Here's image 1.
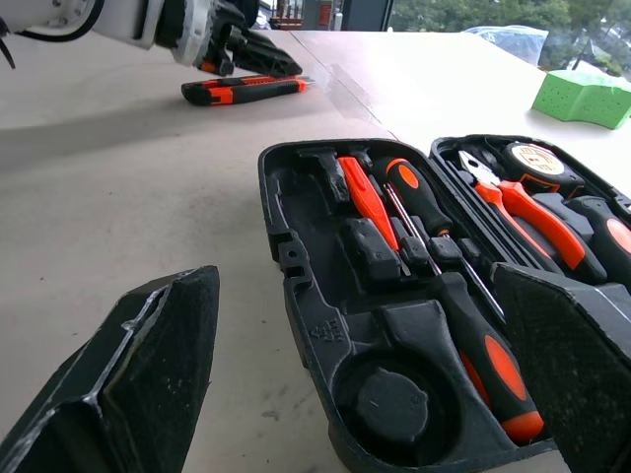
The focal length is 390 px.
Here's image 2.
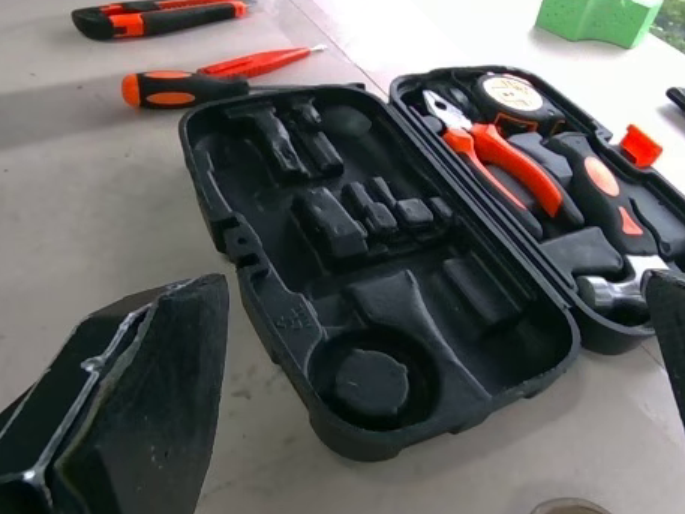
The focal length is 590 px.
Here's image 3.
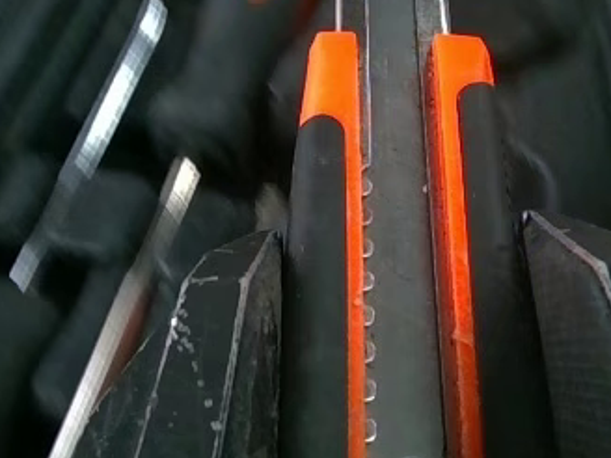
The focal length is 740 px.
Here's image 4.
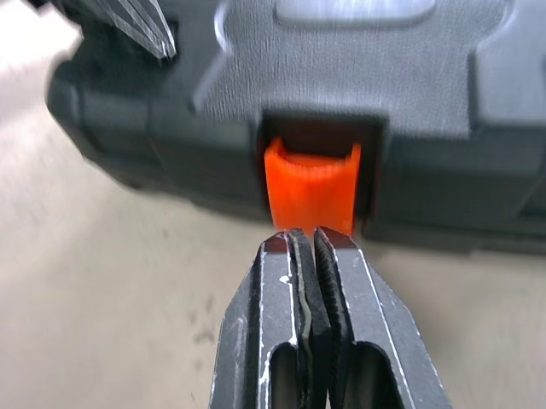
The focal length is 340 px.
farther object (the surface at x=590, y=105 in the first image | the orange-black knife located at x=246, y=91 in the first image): surface at x=590, y=105 in the first image
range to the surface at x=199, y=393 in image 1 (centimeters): 8.3
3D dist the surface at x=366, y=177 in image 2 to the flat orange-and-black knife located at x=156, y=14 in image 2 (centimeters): 24.1
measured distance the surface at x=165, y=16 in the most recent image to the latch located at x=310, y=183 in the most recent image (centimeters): 10.1
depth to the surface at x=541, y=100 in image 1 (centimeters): 50.1
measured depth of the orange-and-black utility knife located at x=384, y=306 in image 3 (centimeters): 8.8
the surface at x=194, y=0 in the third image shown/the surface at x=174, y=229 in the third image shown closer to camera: surface at x=174, y=229 in the third image shown
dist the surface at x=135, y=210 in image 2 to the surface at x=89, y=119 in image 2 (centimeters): 10.1
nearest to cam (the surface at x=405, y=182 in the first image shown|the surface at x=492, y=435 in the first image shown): surface at x=492, y=435 in the first image shown
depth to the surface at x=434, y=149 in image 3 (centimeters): 9.9
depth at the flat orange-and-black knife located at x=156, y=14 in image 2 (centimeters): 47.3
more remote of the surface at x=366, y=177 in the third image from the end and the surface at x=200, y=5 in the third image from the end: surface at x=200, y=5 in the third image from the end
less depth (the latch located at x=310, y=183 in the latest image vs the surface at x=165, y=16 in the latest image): latch located at x=310, y=183 in the latest image
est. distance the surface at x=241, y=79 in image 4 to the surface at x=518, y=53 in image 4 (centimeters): 8.5
